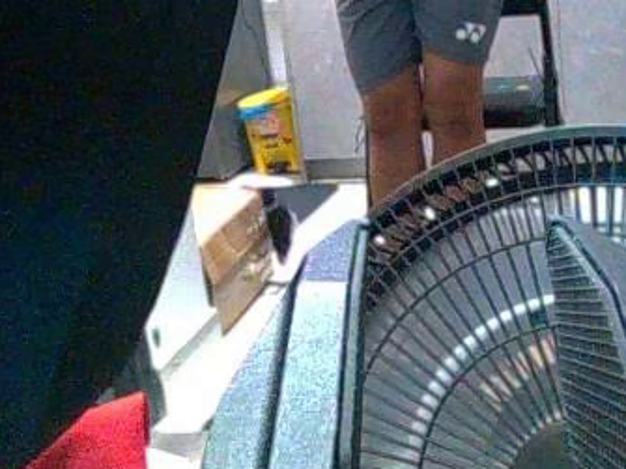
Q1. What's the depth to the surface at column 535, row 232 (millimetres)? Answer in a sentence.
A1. Measured from the camera, the surface at column 535, row 232 is 298 millimetres away.

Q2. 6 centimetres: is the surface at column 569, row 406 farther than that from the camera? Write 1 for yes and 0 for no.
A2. 1

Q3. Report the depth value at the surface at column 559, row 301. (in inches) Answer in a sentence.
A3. The surface at column 559, row 301 sits 4.3 inches from the camera.

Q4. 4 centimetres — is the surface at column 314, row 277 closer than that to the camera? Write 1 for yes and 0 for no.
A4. 0

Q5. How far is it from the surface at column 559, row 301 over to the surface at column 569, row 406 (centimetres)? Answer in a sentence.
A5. The surface at column 559, row 301 and the surface at column 569, row 406 sit about 1.6 centimetres from each other.

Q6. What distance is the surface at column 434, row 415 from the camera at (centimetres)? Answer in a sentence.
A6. The surface at column 434, row 415 lies at roughly 34.6 centimetres from the camera.

